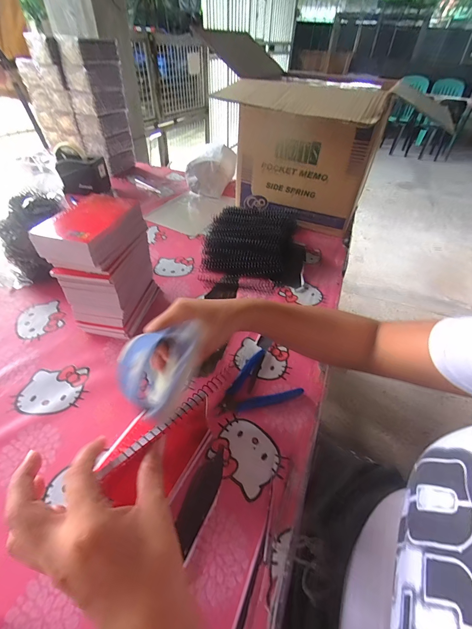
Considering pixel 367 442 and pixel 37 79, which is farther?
pixel 367 442

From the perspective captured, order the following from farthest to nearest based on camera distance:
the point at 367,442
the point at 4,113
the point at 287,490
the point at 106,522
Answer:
the point at 4,113
the point at 367,442
the point at 287,490
the point at 106,522

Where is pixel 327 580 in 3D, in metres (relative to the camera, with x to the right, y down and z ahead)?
(0.099, 0.288, 0.304)

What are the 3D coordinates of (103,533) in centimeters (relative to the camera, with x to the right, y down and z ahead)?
(-7.9, 13.1, 16.8)

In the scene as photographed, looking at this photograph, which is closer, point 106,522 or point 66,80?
point 106,522

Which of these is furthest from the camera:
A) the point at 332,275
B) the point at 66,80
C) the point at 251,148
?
the point at 66,80

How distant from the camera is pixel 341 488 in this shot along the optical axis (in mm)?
415

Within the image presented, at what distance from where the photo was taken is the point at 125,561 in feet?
0.543

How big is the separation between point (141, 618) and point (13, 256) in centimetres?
55.3

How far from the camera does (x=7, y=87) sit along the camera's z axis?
1.422m

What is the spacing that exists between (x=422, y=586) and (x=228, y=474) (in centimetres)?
18.5

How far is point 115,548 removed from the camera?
6.56 inches

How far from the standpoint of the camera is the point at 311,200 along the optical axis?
0.681 metres

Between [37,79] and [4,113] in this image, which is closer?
[37,79]

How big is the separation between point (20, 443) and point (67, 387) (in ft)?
0.251

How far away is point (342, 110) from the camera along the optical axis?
55.4 cm

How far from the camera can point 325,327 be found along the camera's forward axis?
1.160ft

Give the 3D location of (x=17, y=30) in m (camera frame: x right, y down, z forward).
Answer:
(-1.307, -1.699, 1.677)

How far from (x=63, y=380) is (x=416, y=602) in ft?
1.382

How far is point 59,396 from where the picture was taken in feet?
1.218

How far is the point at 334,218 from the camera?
2.275 ft

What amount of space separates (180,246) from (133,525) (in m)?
0.568

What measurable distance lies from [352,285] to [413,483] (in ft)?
6.619
